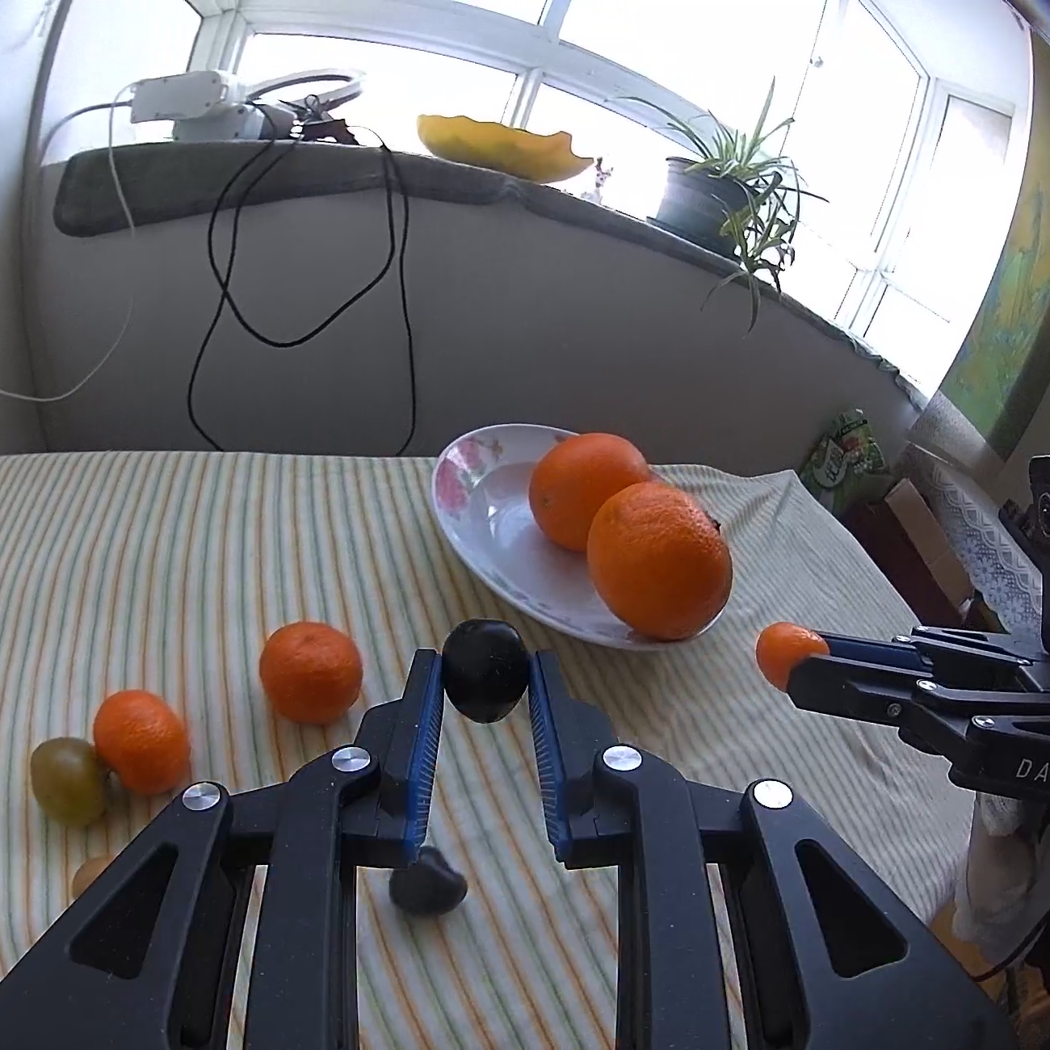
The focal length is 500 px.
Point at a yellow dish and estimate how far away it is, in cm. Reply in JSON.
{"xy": [505, 146], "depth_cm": 36.9}
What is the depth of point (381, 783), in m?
0.08
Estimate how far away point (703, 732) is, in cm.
21.7
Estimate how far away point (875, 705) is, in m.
0.11
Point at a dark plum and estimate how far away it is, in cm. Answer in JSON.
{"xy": [486, 671], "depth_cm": 11.3}
